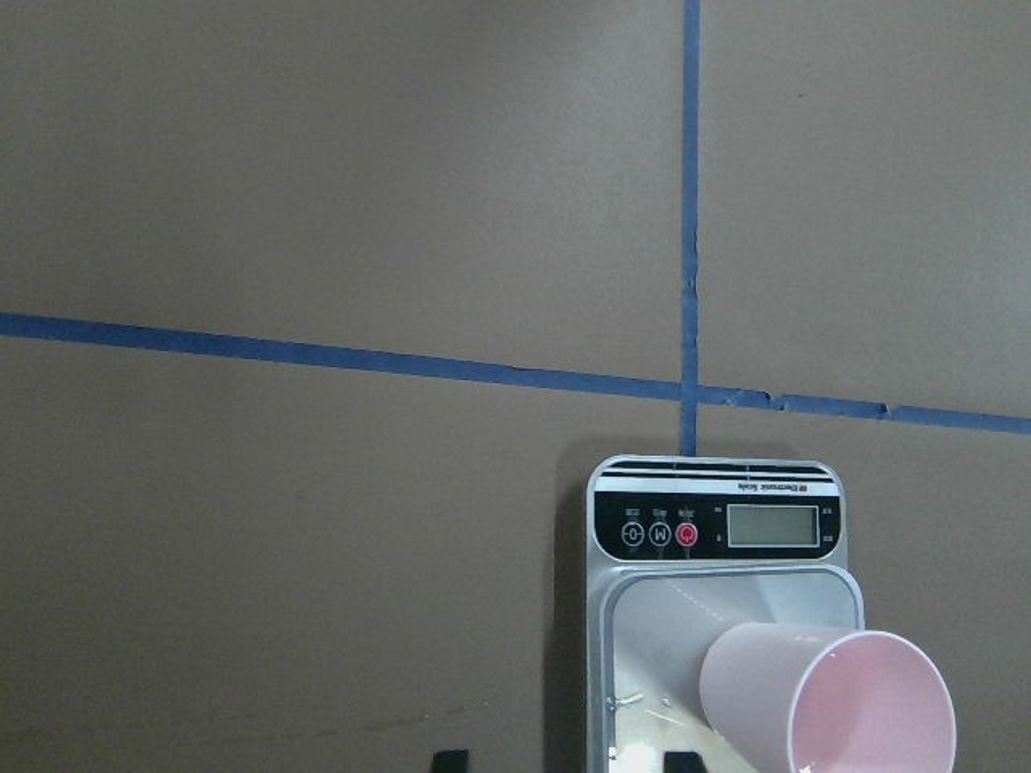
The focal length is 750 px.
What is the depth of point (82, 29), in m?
0.347
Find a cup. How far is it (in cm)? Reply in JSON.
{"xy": [764, 696], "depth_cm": 30.2}
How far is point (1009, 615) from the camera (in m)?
0.452
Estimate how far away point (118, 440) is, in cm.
33.4
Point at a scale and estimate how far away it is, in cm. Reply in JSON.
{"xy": [703, 546], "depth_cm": 38.3}
